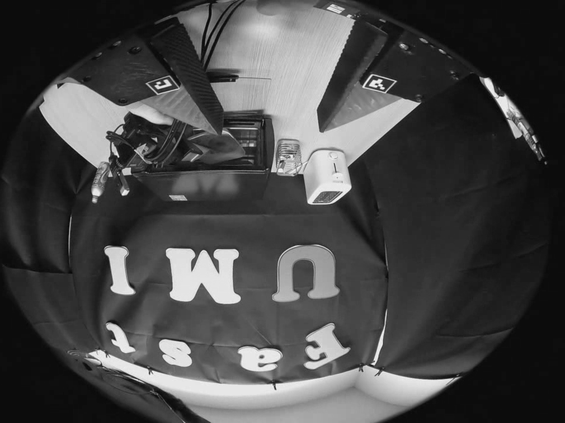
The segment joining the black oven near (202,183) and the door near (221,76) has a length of 10.6 in.
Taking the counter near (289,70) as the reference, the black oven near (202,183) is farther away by 5.1 in.
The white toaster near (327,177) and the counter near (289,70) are 14.1 in apart.
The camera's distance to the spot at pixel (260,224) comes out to 29.9 in.
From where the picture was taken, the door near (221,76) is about 9.9 in away.
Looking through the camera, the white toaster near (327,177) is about 21.3 in away.
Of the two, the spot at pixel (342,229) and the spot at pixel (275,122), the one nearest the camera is the spot at pixel (275,122).
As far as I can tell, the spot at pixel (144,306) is 23.7 in from the camera.
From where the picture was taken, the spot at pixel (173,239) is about 26.8 in away.
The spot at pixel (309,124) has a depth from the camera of 17.6 in.
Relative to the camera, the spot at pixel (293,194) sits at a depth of 31.6 in.
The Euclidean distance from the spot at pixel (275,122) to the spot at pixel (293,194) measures 16.3 in.
